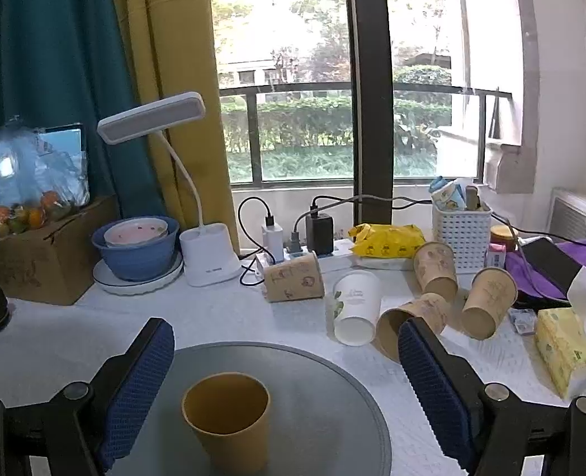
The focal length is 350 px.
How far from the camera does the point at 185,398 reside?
0.803ft

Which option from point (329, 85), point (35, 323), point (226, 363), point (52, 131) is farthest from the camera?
point (329, 85)

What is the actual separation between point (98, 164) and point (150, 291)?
0.974 ft

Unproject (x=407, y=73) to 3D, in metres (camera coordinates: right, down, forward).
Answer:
(0.768, -1.089, 2.028)

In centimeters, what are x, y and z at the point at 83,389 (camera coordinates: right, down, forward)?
(-5.4, 3.9, 7.1)

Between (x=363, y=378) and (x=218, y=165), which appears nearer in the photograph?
(x=363, y=378)

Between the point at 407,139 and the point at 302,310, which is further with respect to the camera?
the point at 407,139

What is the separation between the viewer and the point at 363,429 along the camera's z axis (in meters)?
0.295

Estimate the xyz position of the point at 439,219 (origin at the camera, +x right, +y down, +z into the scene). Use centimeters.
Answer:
(24.7, -3.0, 54.5)

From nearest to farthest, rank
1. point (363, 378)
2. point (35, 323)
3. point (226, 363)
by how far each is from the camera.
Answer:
point (363, 378), point (226, 363), point (35, 323)

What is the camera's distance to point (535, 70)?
158.5 centimetres

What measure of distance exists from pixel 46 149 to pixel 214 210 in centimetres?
36.2

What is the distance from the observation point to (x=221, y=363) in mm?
397

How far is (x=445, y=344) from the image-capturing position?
396 mm

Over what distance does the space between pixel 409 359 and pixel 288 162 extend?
2.130m

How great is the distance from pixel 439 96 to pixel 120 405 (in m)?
2.441

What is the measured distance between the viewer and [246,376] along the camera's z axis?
0.268 metres

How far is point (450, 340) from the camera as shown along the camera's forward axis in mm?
404

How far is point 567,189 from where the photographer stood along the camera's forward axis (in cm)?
182.5

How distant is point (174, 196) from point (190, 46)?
27.3cm

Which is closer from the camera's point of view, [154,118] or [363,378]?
[363,378]

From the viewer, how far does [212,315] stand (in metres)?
0.499

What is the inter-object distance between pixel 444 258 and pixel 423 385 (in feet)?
1.453
